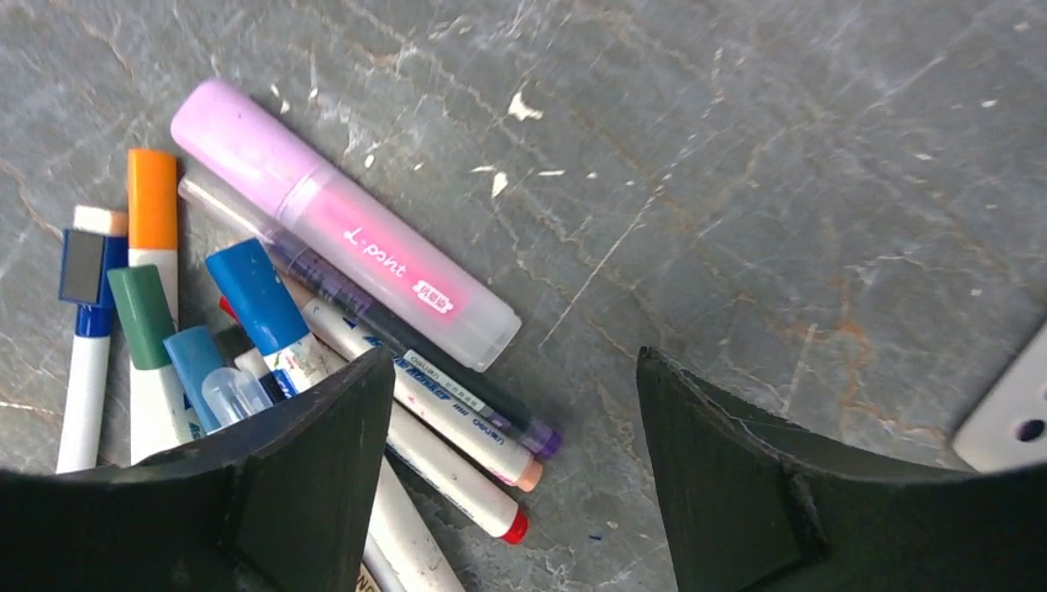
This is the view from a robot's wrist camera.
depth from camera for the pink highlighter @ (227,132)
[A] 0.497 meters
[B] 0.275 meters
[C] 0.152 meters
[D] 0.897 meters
[C] 0.152 meters

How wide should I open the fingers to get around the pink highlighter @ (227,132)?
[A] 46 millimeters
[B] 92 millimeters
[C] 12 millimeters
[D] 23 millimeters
[D] 23 millimeters

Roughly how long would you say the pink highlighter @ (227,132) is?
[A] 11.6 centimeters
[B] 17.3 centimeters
[A] 11.6 centimeters

